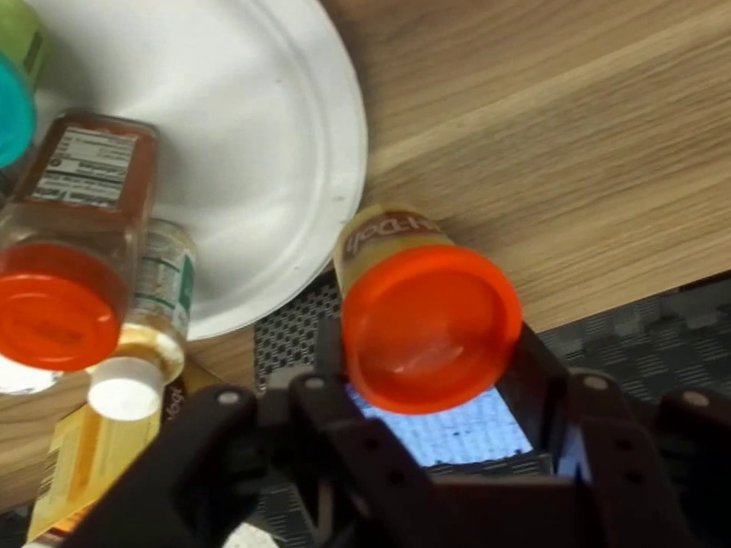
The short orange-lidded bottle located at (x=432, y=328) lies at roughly 15cm from the camera.
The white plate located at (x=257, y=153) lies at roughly 25cm from the camera.
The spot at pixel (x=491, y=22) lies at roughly 23cm from the camera.
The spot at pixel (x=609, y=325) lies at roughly 53cm from the camera.
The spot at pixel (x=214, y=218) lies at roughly 27cm from the camera.
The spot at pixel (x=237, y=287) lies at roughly 29cm from the camera.
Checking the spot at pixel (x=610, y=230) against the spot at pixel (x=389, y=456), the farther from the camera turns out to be the spot at pixel (x=610, y=230).
